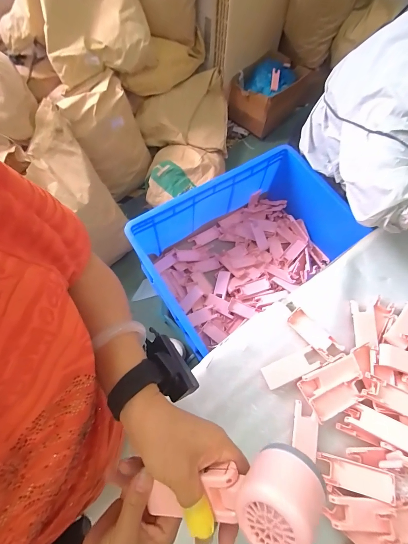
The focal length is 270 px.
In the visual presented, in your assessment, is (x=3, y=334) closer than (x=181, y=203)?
Yes

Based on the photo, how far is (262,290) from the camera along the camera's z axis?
31.11 inches

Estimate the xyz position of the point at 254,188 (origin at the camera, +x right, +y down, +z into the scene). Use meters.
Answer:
(0.159, -0.262, 0.849)

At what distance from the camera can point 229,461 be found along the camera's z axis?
246 mm

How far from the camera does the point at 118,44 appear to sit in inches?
40.70

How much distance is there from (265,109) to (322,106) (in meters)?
0.950

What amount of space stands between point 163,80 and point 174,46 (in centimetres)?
15.6

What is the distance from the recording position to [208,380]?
47.6cm

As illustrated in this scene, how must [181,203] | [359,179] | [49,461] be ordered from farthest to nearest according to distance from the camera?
[181,203] > [359,179] > [49,461]

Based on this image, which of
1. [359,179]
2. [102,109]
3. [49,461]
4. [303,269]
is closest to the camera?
[49,461]

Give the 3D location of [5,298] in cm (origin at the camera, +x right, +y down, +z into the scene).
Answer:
(-12.8, 1.7, 17.5)

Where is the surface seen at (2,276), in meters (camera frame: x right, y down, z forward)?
(-0.127, 0.003, 0.171)

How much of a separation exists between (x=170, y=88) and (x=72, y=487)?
146.1 centimetres

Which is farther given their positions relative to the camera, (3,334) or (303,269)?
(303,269)

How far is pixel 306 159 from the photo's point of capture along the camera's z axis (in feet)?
2.484

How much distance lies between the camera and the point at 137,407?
0.813ft

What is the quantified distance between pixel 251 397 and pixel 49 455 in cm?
33.1

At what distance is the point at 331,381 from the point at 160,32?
1.606m

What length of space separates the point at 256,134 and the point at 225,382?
157.7 cm

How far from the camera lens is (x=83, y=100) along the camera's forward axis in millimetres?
1015

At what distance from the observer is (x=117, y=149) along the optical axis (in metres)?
1.172

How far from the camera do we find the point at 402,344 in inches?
18.99
